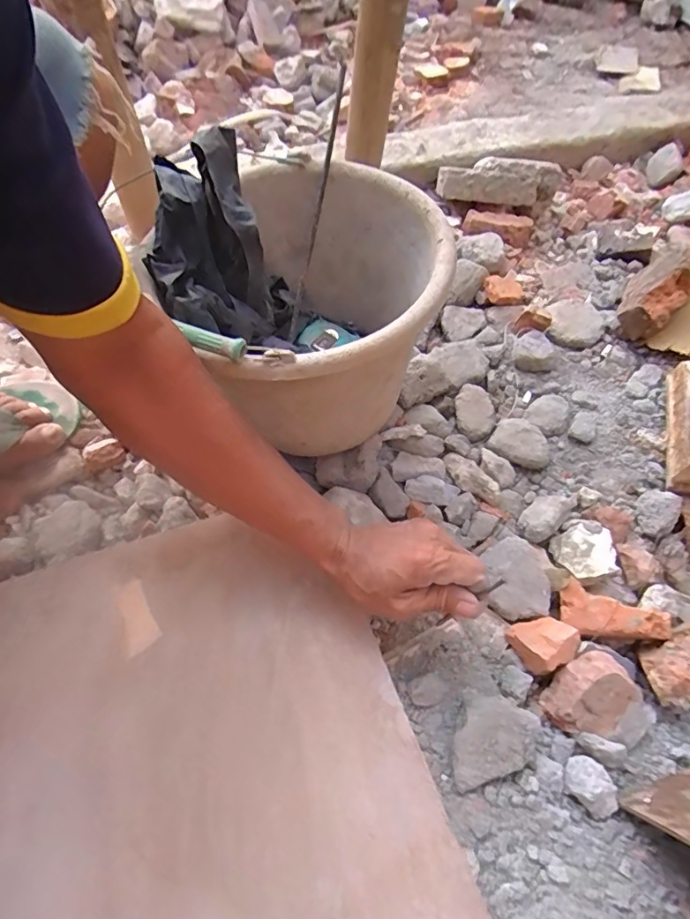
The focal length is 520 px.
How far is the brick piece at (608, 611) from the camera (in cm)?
48.2
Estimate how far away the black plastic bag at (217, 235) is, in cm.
44.0
